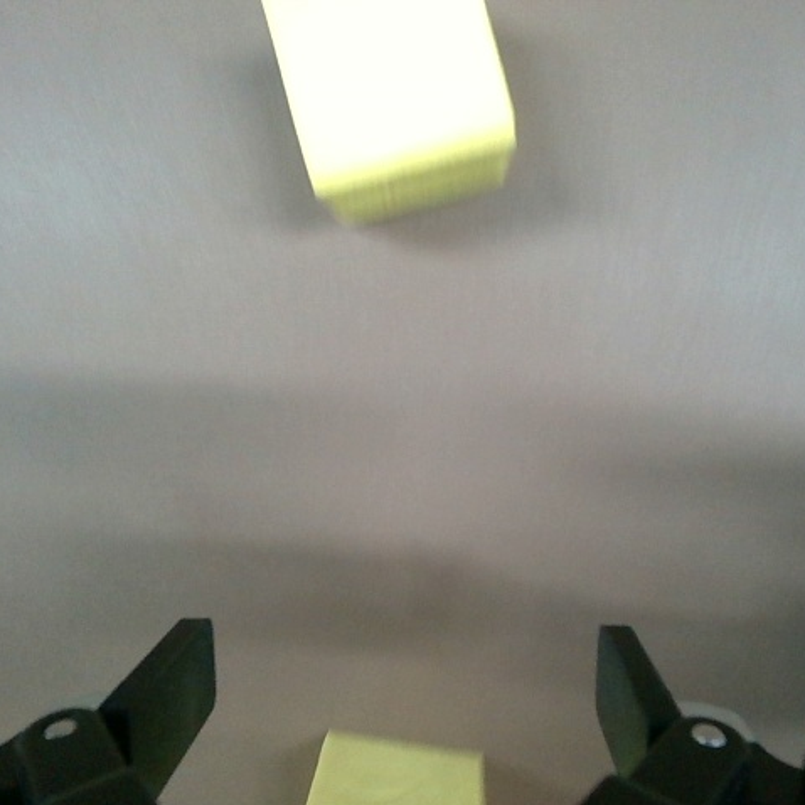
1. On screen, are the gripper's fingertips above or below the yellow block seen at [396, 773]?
In the picture, the gripper's fingertips are above the yellow block seen at [396, 773].
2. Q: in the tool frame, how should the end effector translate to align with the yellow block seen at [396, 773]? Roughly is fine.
1 centimeter to the left and 8 centimeters down.
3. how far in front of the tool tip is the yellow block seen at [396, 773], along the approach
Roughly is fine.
8 centimeters.
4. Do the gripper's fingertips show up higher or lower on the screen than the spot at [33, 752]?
The gripper's fingertips are higher in the image.
